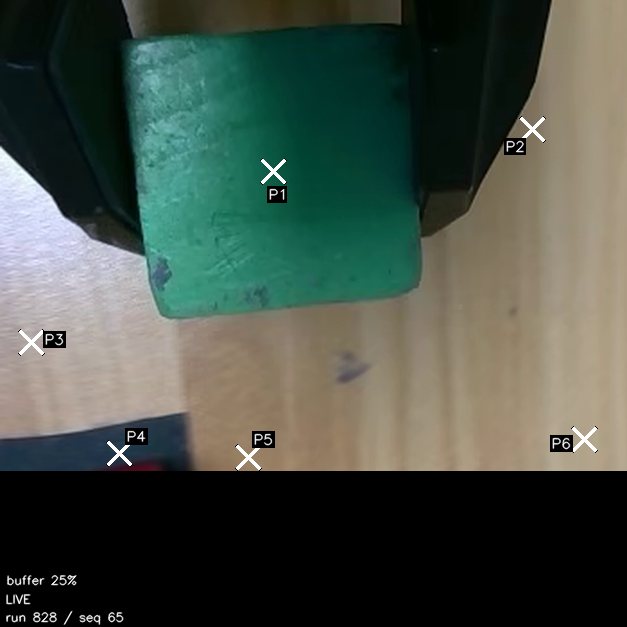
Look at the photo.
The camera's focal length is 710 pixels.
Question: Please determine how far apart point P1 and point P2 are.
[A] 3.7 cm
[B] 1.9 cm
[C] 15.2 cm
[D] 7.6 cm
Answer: [D] 7.6 cm

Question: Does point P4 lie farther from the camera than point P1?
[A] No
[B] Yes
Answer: [B] Yes

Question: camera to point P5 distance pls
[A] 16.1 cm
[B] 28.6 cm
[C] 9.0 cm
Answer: [A] 16.1 cm

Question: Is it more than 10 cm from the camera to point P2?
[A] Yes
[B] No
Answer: [A] Yes

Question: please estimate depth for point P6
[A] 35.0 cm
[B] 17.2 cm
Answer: [B] 17.2 cm

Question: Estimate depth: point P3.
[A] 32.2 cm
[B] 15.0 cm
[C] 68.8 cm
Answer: [B] 15.0 cm

